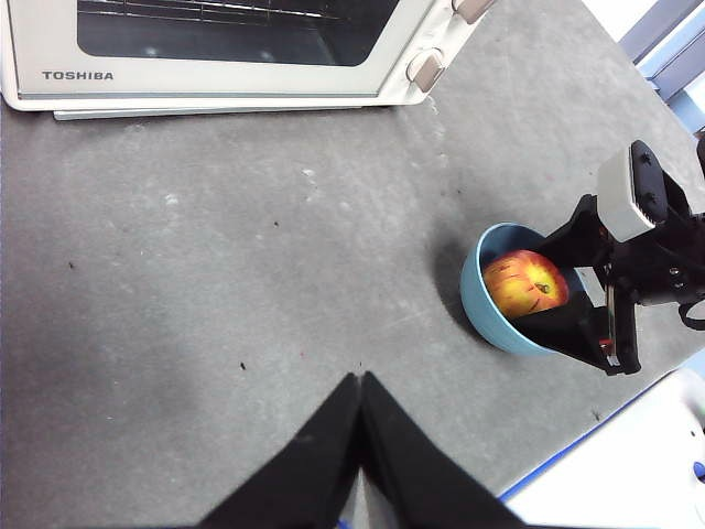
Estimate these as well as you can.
The distance from the camera to the point at column 509, row 27 is 799 mm.
The bowl located at column 476, row 288 lies at a distance from the point at column 35, row 143 of about 342 mm.
The actual distance between the point at column 509, row 27 and the point at column 394, row 118 is close to 385 mm.
Weighing the point at column 122, row 466 against the bowl located at column 476, row 288 for camera distance, the nearer is the point at column 122, row 466.
